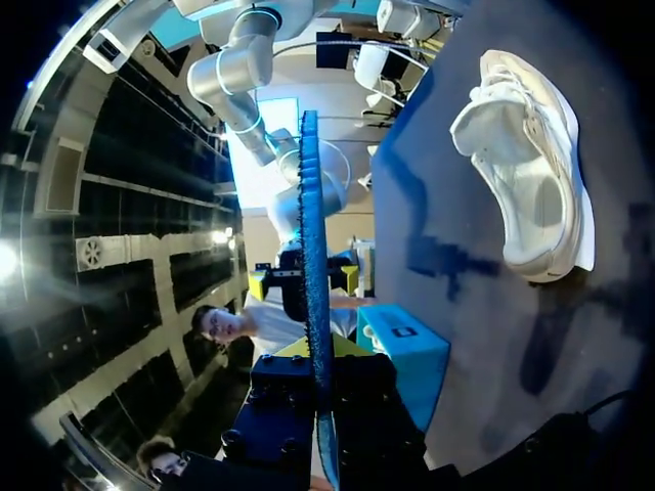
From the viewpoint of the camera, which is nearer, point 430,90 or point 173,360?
point 430,90

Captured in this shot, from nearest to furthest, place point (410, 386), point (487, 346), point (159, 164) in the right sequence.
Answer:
point (487, 346)
point (410, 386)
point (159, 164)

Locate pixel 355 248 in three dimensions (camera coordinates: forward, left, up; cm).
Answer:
(176.6, -24.6, 1.9)

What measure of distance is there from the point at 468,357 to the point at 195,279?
502.2cm

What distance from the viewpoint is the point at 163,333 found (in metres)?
3.009

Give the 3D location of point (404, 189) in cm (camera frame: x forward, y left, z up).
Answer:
(62.5, -24.7, 18.9)

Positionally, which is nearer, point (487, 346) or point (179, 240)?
point (487, 346)

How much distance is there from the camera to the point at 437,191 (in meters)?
0.434

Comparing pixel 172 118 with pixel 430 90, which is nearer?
pixel 430 90

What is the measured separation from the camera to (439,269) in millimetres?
440

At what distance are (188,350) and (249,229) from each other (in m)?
3.393

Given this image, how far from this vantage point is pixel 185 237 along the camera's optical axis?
12.811 feet

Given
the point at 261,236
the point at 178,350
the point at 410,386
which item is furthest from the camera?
the point at 178,350

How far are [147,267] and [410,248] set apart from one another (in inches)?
160.91

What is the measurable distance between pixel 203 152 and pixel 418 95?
525.0 centimetres

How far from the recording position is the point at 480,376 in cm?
25.4

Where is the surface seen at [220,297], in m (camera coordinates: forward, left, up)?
(5.004, 2.695, -1.199)

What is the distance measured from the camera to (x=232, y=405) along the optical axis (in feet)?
14.286

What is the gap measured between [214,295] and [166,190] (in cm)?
273.9

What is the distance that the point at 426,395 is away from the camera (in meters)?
0.368

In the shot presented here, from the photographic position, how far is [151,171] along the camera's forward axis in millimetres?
2807

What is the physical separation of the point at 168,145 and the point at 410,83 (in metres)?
4.301

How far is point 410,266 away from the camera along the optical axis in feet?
1.990
